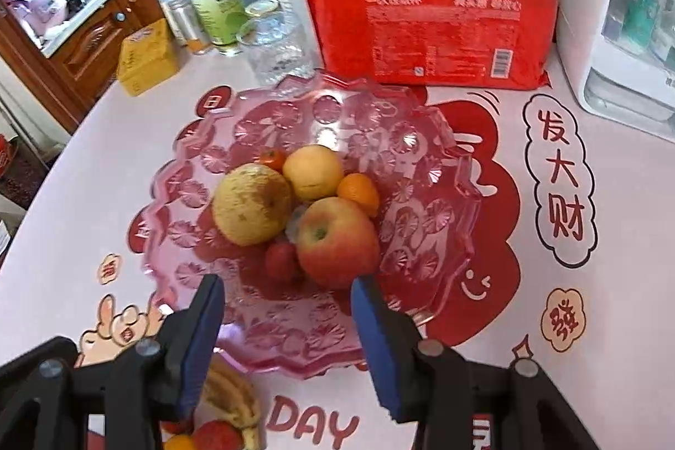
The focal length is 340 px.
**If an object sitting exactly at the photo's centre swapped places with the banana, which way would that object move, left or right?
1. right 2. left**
2

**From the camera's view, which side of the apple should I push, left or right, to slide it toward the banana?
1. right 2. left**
1

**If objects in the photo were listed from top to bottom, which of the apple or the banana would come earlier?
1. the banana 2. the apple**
2

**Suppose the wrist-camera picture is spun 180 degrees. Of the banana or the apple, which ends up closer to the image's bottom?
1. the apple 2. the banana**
1

